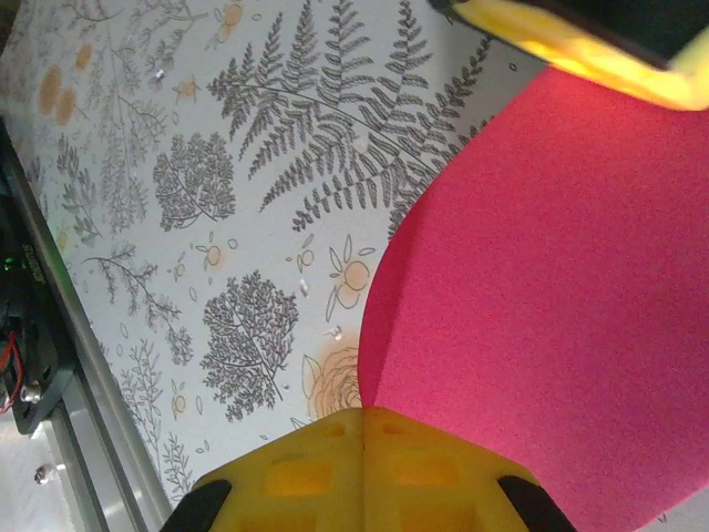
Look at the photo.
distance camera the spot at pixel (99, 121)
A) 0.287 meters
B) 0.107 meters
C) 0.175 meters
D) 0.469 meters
A
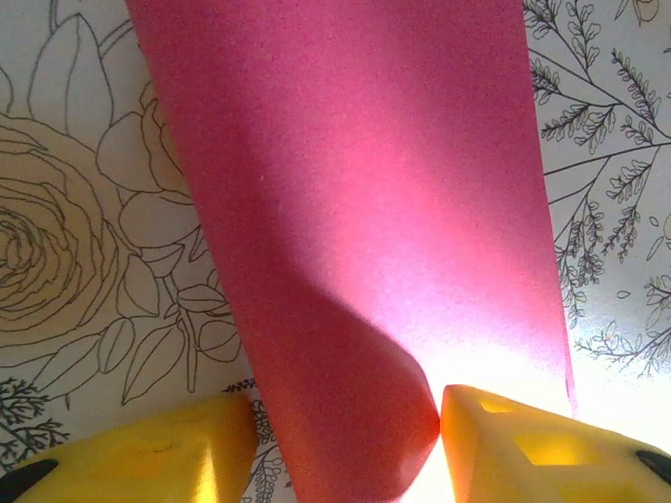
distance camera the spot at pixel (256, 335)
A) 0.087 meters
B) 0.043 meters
A
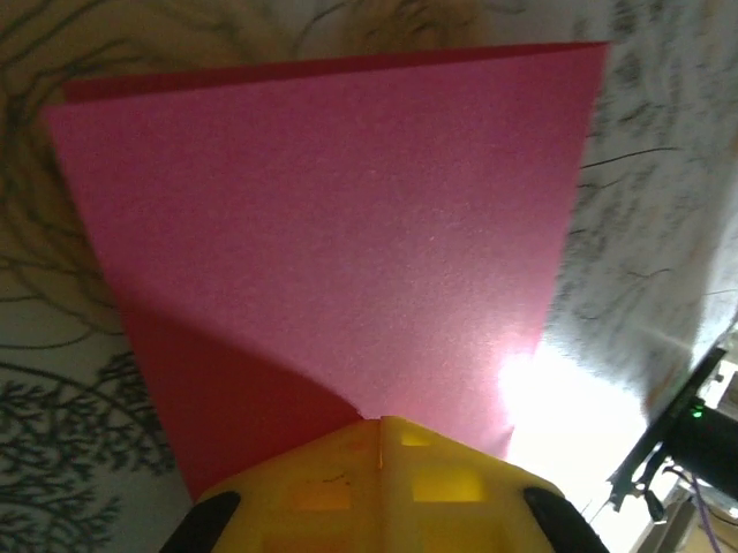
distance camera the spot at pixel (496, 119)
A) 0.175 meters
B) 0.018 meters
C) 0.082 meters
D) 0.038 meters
C
